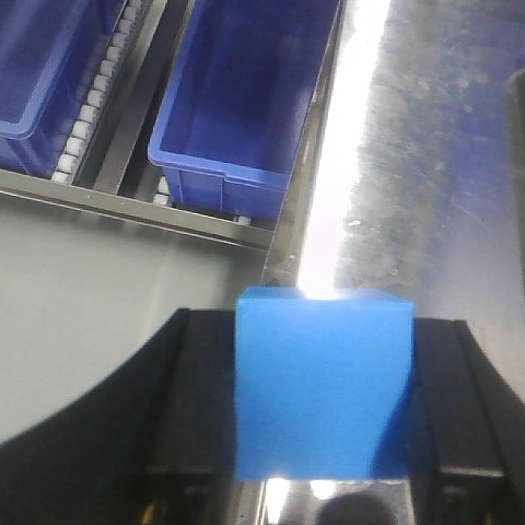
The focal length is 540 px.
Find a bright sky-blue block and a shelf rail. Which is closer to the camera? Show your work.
Bright sky-blue block: pixel (325, 377), depth ≈ 10.0 cm
Shelf rail: pixel (113, 201), depth ≈ 91.2 cm
Depths: 10.0 < 91.2
Answer: bright sky-blue block
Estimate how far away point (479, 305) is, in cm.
27.4
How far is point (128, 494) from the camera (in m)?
0.068
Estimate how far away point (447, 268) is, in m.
0.282
